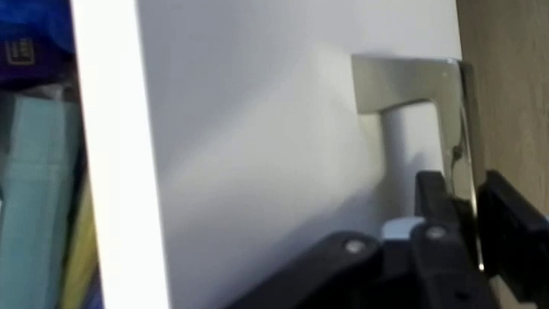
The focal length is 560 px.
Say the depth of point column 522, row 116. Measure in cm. 90.0 cm.
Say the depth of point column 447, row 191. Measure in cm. 14.7 cm.
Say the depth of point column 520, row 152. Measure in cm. 90.5 cm.
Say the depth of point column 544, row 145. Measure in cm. 87.9 cm.
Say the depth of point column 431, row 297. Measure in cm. 9.4 cm.
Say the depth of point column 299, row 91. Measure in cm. 16.0 cm.
